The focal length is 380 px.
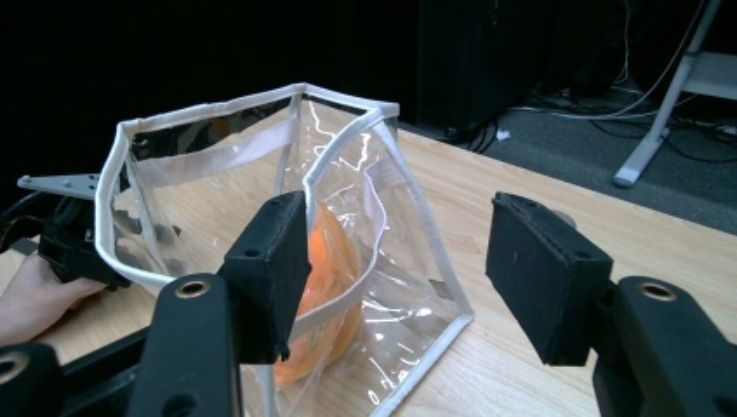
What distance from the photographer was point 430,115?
1698mm

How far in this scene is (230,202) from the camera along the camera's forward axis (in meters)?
0.52

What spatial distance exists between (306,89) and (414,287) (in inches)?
9.37

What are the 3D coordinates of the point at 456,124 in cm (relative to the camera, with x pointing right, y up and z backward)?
(39.0, 37.0, -166.6)

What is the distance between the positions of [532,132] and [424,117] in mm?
513

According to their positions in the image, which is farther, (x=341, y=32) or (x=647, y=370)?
(x=341, y=32)

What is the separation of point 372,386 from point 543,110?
192.2 cm

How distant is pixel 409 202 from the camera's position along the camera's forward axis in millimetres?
305

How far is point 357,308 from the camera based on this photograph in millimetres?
308

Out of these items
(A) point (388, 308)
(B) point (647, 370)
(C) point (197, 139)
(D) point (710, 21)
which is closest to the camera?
(B) point (647, 370)

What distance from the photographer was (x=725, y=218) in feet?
4.08

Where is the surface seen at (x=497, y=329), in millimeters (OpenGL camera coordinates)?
(119, -111, -343)

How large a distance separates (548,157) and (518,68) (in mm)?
479

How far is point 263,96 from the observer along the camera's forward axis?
0.37m

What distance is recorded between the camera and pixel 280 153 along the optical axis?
16.62 inches

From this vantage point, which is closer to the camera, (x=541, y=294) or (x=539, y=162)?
(x=541, y=294)

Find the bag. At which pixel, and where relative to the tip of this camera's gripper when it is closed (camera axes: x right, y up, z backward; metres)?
(383, 216), offset (0.002, 0.001, -0.140)

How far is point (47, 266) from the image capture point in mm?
383
